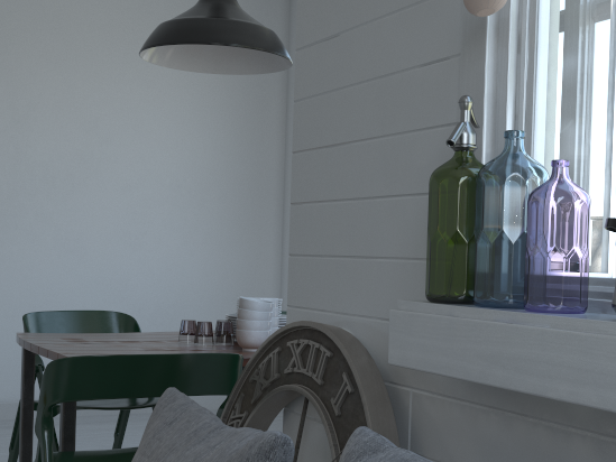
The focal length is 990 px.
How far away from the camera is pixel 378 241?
2.43 m

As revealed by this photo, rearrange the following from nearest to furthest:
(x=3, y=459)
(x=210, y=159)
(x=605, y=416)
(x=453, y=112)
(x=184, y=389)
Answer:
(x=605, y=416)
(x=453, y=112)
(x=184, y=389)
(x=3, y=459)
(x=210, y=159)

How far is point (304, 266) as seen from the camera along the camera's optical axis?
9.18 ft

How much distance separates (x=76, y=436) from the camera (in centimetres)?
698

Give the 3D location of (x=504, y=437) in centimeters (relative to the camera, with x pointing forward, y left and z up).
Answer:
(194, -39, -41)

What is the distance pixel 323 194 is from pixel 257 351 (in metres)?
0.52

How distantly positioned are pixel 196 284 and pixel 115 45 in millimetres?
2016

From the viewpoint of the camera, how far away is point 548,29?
1.99 metres

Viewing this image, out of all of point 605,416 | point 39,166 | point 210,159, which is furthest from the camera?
point 210,159

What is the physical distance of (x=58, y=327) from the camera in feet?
16.6

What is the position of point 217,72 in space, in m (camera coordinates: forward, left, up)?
(4.65, 0.41, 0.73)

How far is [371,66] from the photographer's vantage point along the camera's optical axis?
2.50 m

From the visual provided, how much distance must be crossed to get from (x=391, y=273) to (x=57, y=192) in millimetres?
5866

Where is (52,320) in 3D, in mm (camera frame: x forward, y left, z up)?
(5056, 1277, -449)

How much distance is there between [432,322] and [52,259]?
6.30 m

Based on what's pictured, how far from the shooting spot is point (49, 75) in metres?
7.81

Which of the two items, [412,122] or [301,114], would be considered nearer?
[412,122]

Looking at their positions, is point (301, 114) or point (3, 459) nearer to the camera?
point (301, 114)

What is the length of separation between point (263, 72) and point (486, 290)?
3.80 m

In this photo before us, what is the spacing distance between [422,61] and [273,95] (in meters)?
6.41

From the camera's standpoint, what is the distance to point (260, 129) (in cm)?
856

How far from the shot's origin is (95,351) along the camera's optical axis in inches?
149

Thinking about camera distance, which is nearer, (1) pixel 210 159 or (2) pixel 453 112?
(2) pixel 453 112
